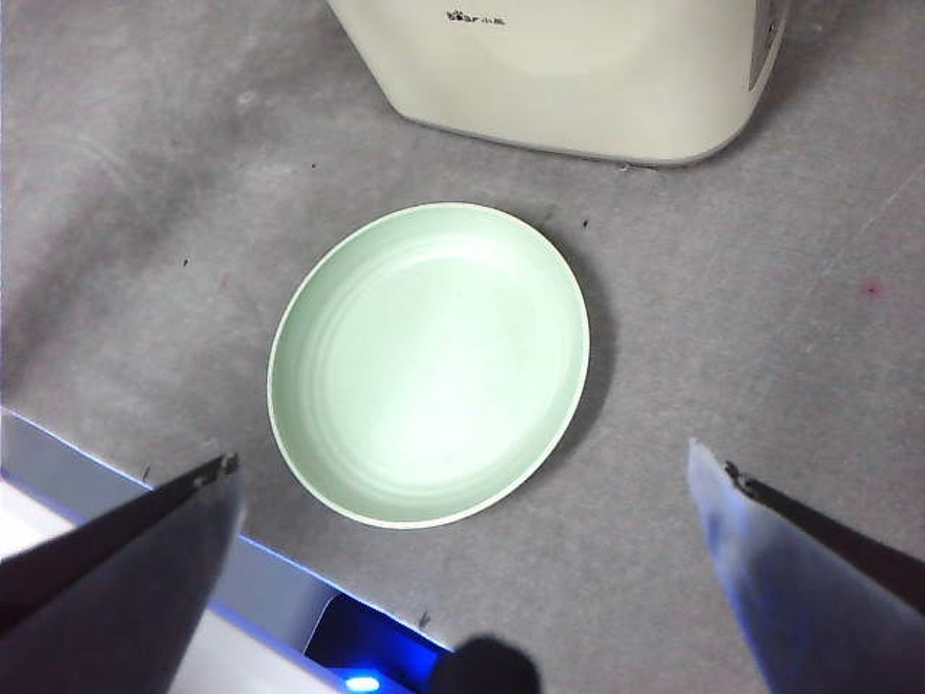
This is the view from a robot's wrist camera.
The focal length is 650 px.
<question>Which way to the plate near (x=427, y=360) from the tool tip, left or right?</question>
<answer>left</answer>
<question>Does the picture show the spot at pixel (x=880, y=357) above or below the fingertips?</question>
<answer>above</answer>
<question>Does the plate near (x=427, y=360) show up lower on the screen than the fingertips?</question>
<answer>no</answer>
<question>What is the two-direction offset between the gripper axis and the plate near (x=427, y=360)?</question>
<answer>left by 2.8 centimetres, down by 7.8 centimetres</answer>
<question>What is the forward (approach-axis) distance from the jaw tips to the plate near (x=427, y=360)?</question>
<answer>24.7 centimetres</answer>
